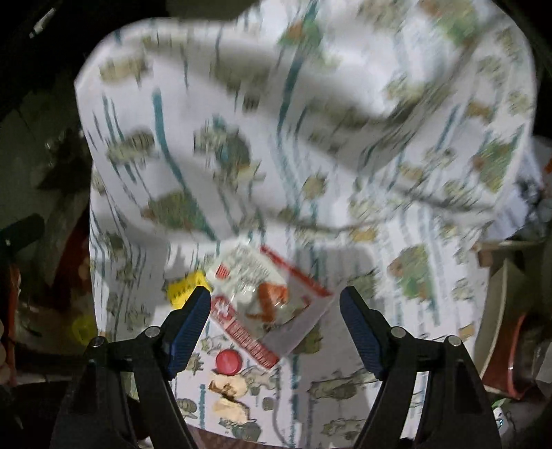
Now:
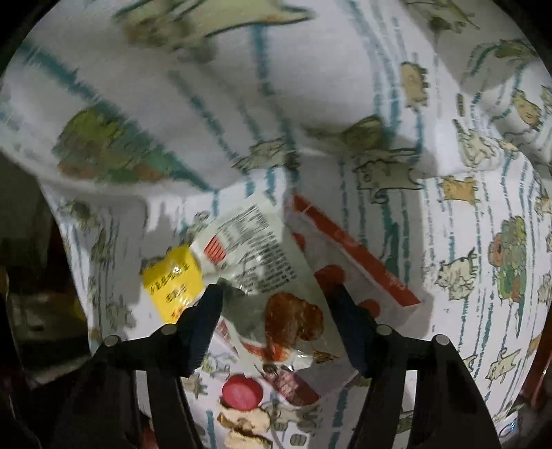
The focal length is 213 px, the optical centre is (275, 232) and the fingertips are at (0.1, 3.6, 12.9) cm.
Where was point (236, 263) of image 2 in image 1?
[235, 275]
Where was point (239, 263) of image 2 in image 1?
[236, 275]
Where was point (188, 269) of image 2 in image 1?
[201, 284]
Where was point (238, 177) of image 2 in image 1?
[232, 234]
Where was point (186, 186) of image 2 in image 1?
[202, 236]
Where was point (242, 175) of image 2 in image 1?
[234, 233]
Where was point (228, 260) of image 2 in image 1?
[231, 275]
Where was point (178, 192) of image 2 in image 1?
[196, 240]
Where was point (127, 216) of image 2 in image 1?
[153, 252]
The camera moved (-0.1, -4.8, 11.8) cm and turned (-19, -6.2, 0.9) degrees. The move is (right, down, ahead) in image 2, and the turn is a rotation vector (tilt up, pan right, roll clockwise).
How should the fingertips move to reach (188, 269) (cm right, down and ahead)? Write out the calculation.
Match in image 1: (201, 284)
Lens distortion: small
Without the rotation = (201, 284) rotated by (19, 6.2, -0.9) degrees = (228, 213)
Parallax in y = 213 - 269 = -56 px
Pixels from centre = 213 - 232 = -19 px
Depth = (focal length * move down - pixels from centre * move ahead) / parallax = (213 * (-4.8) - (-19) * 11.8) / (-56) = (-1022.4 - (-224.2)) / (-56) = -798.2 / (-56) = 14.3 cm
Right of the camera: about -6.2 cm
Down from the camera: about 2.7 cm
From the fingertips = (right, down, depth) - fingertips = (-6.2, 2.7, 14.3) - (0.1, 3.6, 12.9) = (-6.3, -0.9, 1.4) cm
Between the fingers? no
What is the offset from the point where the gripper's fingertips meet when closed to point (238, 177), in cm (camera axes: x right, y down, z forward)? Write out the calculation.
Match in image 1: (232, 234)
Lens distortion: small
Without the rotation = (232, 234) rotated by (19, 6.2, -0.9) degrees = (254, 162)
Parallax in x = 254 - 238 = 16 px
Pixels from centre = 254 - 275 = -21 px
Depth = (focal length * move right - pixels from centre * move ahead) / parallax = (213 * (-0.1) - (-21) * 11.8) / 16 = (-21.3 - (-247.8)) / 16 = 226.5 / 16 = 14.2 cm
Right of the camera: about -2.6 cm
Down from the camera: about -3.8 cm
From the fingertips = (right, down, depth) - fingertips = (-2.6, -3.8, 14.2) - (0.1, 3.6, 12.9) = (-2.7, -7.4, 1.3) cm
Between the fingers? no
